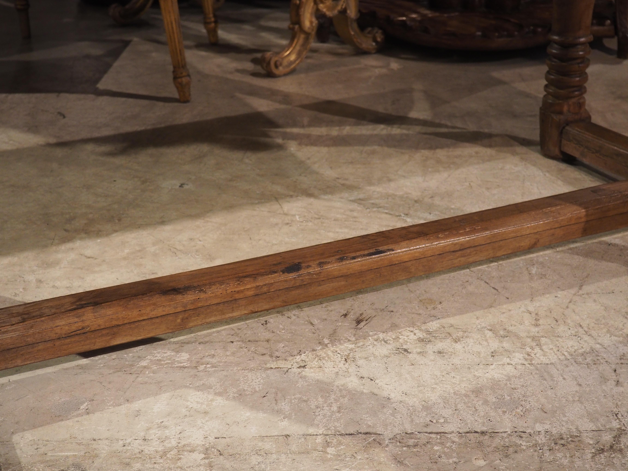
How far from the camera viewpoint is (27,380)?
1166mm

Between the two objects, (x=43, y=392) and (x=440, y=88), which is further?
(x=440, y=88)

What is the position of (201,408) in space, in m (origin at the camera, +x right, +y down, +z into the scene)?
(-0.19, 0.29, 1.08)

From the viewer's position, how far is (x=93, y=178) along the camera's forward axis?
188 cm

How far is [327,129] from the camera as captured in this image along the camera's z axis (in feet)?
7.18

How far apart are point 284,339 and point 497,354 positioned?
396 millimetres

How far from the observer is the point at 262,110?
7.78 ft

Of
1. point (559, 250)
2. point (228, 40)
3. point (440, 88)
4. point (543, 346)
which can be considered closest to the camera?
point (543, 346)

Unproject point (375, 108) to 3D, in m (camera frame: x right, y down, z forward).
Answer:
(0.22, -0.46, 2.35)

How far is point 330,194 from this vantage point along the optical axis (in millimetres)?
1757

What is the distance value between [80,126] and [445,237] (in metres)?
1.48

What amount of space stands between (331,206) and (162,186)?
19.5 inches

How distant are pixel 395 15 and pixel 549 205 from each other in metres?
1.83

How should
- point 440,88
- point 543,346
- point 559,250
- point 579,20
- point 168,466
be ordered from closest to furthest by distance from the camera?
point 168,466, point 543,346, point 559,250, point 579,20, point 440,88

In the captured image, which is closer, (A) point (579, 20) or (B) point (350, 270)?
(B) point (350, 270)

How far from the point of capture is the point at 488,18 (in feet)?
9.53

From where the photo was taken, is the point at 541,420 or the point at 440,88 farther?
the point at 440,88

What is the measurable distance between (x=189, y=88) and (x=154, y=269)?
3.87 feet

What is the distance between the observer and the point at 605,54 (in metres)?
2.88

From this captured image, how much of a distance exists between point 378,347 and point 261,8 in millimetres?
3188

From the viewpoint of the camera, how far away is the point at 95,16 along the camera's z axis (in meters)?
3.86

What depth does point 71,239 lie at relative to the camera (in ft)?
5.19

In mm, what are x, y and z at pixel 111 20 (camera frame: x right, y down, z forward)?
(-1169, -1244, 3756)
